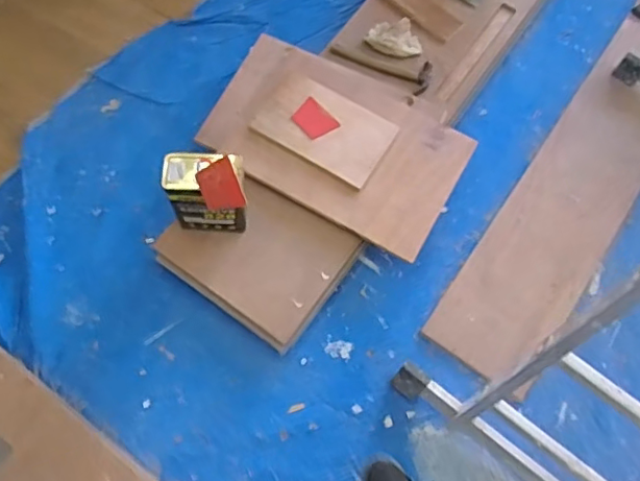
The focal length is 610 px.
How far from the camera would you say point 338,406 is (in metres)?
1.450

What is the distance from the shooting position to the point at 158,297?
59.70 inches

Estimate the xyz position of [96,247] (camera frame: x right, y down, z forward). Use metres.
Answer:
(-0.575, 0.018, 1.562)

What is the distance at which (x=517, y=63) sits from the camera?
1.786m

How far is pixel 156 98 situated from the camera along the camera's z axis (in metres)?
1.717

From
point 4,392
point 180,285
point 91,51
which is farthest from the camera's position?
point 91,51

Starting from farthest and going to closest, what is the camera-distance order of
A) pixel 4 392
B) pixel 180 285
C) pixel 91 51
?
pixel 91 51, pixel 180 285, pixel 4 392

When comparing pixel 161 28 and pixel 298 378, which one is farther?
pixel 161 28

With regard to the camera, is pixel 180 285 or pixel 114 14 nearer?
pixel 180 285

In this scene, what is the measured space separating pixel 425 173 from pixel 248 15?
0.743 m

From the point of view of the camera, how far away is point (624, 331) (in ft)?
5.110

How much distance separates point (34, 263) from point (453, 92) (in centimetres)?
119.4

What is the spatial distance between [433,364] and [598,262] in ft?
1.714

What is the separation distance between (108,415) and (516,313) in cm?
101.6

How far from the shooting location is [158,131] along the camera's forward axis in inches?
66.19

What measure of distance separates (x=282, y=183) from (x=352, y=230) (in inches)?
8.26

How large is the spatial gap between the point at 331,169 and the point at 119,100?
0.669 meters

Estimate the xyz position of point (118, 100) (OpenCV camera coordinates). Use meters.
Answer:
(-0.574, -0.397, 1.716)

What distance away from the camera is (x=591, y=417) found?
57.44 inches

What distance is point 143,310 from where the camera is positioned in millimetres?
1516

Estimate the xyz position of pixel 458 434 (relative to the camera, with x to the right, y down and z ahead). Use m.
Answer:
(0.319, 0.448, 1.442)

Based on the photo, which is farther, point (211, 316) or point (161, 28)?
point (161, 28)

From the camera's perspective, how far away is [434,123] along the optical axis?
1622 millimetres
